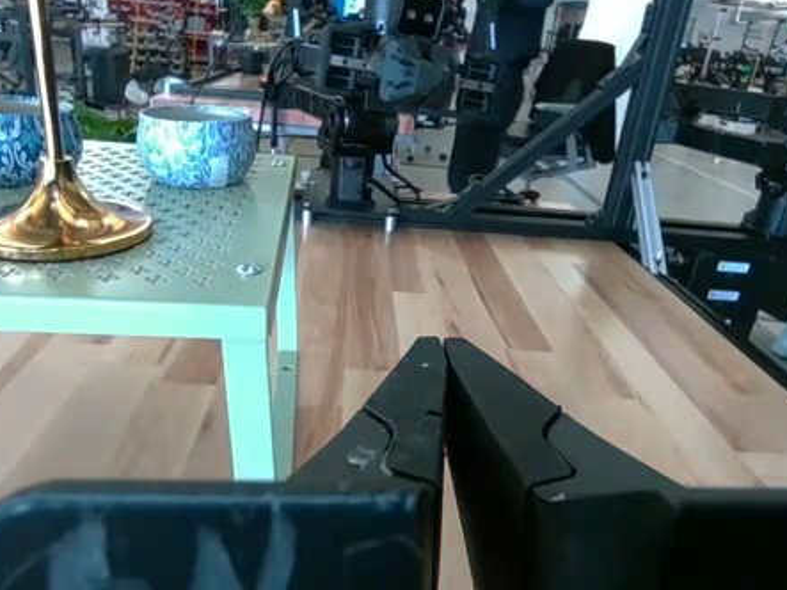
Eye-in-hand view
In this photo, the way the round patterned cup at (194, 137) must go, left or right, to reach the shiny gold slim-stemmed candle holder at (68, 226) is left.
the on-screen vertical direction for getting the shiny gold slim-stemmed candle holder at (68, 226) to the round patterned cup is up
